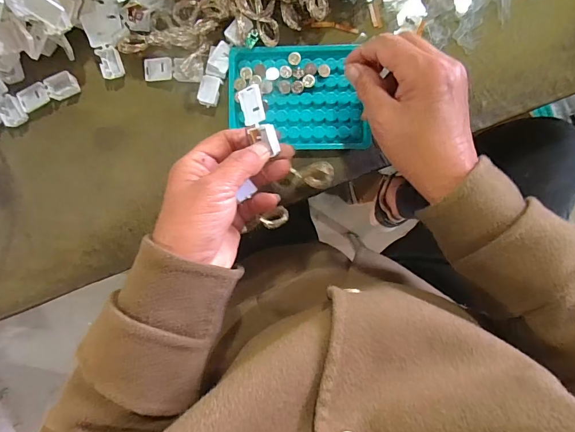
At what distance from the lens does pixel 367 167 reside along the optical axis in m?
0.34

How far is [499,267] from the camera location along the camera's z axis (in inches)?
9.84

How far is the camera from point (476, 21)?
12.72 inches

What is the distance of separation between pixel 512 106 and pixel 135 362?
37.1 centimetres

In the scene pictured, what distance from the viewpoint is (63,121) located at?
34.0 cm

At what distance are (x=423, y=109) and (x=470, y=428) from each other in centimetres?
18.7

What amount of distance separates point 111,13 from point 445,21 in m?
0.30

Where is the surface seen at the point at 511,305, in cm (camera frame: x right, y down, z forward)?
(16.0, 6.4, 25.6)

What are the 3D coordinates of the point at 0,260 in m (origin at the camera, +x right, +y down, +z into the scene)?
(-0.275, 0.042, 0.343)

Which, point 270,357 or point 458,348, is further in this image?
point 458,348

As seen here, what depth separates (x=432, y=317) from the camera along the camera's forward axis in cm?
23.2

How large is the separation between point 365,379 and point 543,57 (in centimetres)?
32.3

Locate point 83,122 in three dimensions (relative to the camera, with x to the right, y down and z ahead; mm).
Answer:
(-193, -88, 339)

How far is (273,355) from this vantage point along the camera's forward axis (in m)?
0.20

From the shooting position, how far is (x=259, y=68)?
1.070 feet

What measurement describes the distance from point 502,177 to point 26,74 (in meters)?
0.42

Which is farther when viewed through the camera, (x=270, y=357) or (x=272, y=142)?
(x=272, y=142)

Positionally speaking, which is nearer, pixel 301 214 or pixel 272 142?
pixel 272 142

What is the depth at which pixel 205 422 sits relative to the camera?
173 mm

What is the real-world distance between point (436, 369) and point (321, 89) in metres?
0.24

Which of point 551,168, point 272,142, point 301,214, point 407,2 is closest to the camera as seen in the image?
point 272,142

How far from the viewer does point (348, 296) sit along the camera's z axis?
231 mm

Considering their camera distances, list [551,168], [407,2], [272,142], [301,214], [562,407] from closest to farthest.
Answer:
1. [562,407]
2. [272,142]
3. [407,2]
4. [551,168]
5. [301,214]
